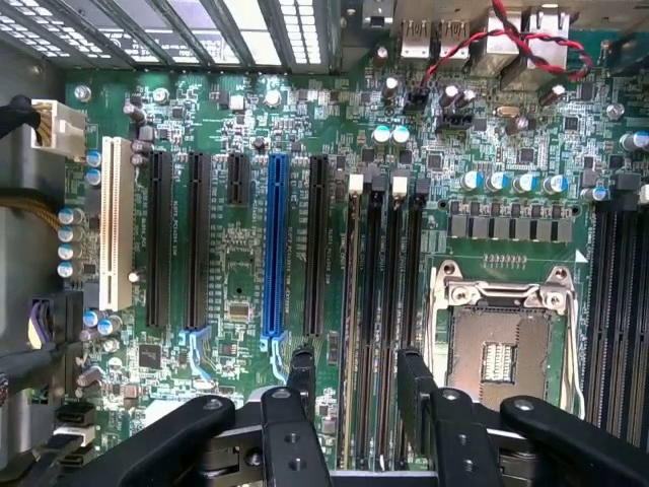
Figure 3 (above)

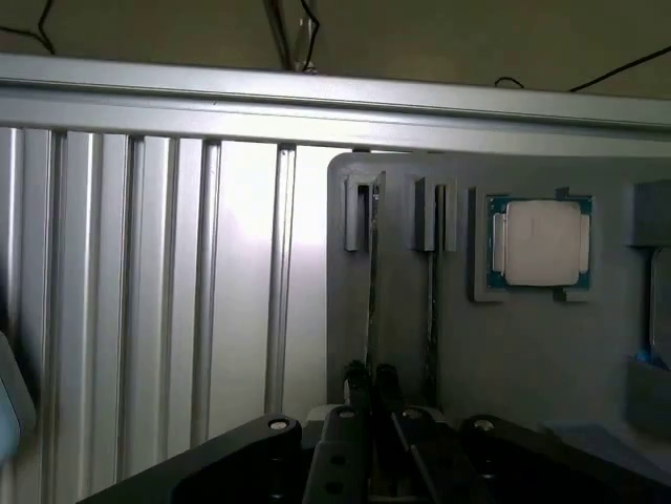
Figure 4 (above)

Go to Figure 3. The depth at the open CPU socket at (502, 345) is 0.201 metres.
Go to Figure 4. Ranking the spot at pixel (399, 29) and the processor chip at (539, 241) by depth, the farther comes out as the spot at pixel (399, 29).
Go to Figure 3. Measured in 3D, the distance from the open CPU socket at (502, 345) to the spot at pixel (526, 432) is 0.117 metres.
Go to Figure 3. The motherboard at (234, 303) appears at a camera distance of 0.208 metres.
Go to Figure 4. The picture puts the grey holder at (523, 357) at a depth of 0.217 metres.
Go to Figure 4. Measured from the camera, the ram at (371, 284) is 0.208 metres away.
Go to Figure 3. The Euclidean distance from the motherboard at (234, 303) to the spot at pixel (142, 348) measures 0.056 metres.
